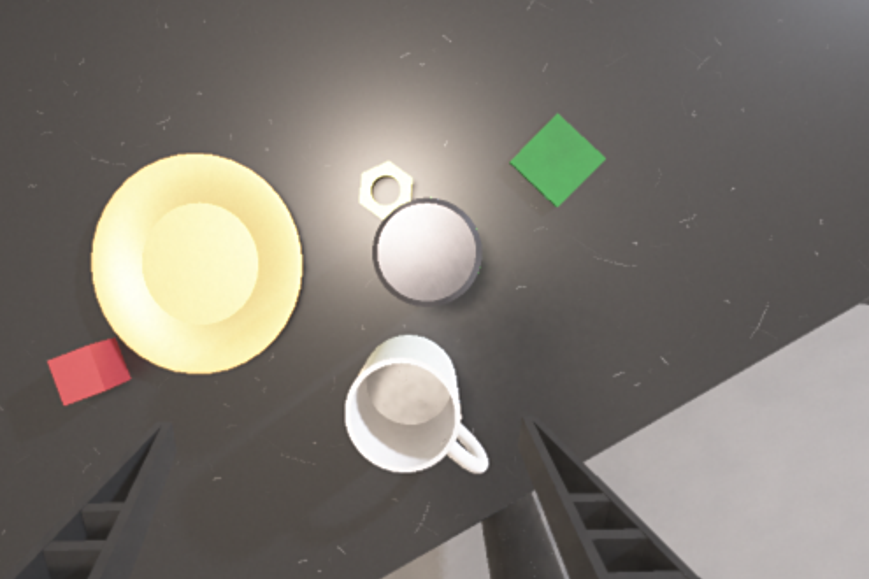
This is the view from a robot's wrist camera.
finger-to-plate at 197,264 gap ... 0.39 m.
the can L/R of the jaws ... Right.
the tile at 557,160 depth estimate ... 0.44 m.
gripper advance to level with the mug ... 0.28 m.
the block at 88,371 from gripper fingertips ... 0.41 m.
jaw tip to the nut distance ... 0.34 m.
